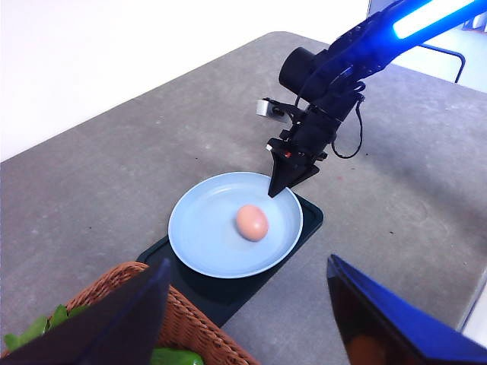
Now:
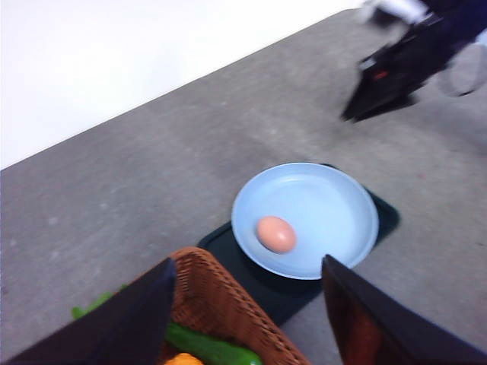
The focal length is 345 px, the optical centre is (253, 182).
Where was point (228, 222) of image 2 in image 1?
[166, 235]
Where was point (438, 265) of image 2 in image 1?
[357, 253]
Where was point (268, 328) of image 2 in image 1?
[207, 327]
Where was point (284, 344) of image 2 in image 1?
[222, 340]
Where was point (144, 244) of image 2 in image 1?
[80, 265]
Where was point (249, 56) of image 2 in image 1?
[181, 77]
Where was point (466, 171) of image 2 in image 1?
[377, 171]
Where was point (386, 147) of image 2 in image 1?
hidden
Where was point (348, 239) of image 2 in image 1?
[280, 239]
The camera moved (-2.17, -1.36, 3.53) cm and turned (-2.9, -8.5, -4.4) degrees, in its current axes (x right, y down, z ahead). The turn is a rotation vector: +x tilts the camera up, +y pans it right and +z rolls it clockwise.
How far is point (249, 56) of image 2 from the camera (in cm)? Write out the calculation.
Match in image 1: (181, 77)
Lens distortion: small
With the camera's turn undone = (181, 77) rotated by (2.9, 8.5, 4.4) degrees = (241, 56)
Disparity in x = 241 - 249 = -8 px, too small to triangulate
Depth by eye ≈ 90.2 cm
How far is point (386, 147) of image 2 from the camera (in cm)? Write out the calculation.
Match in image 1: hidden, so can't triangulate
Depth by eye ≈ 62.4 cm
